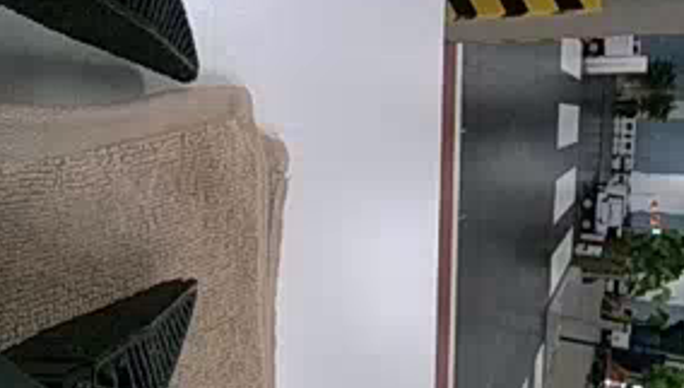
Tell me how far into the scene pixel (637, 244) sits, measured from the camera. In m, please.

Approximately 8.416 metres.

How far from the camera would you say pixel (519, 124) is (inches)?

Its depth is about 172.6 inches.

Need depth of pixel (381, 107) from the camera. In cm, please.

Maybe 35.2 centimetres.

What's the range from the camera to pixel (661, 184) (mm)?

Maybe 13381 millimetres.

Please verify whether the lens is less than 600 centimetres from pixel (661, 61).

No

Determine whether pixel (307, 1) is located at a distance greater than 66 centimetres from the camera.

No

